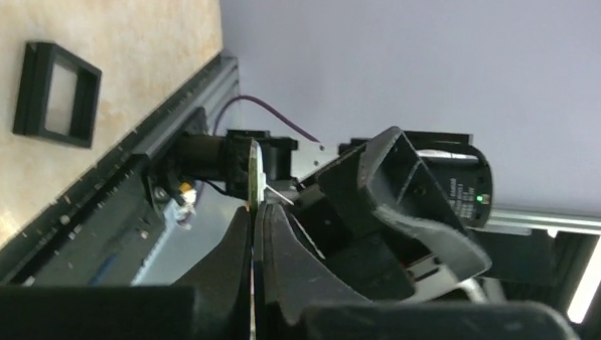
Q: Not the pixel distance, the real one: how far is the point at x=124, y=138 from the point at x=514, y=62?
[A] 4449 mm
[B] 654 mm
[C] 2348 mm
[D] 1239 mm
A: B
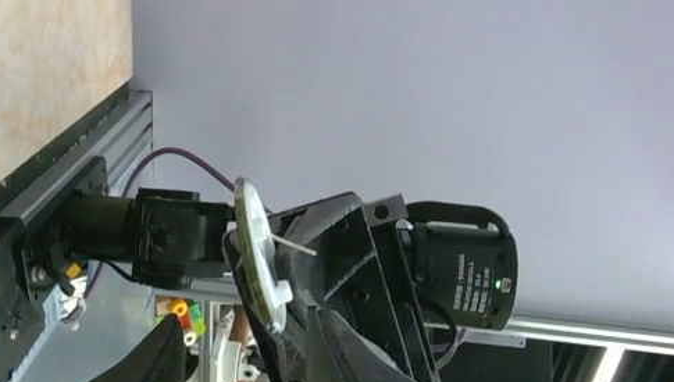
Q: Not the pixel distance, the real one: how far is the point at x=92, y=370 from the point at x=499, y=353?
[A] 201 mm
[B] 710 mm
[C] 378 mm
[D] 107 mm
A: B
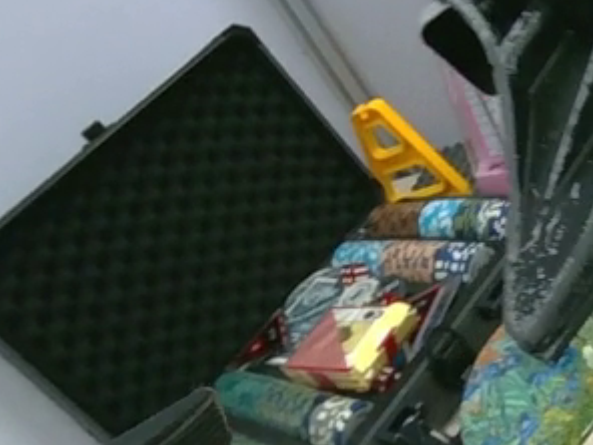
Q: Not the pixel distance, the real one: how far is the point at x=103, y=281 from the point at x=289, y=1?
[A] 408 mm
[B] 768 mm
A: A
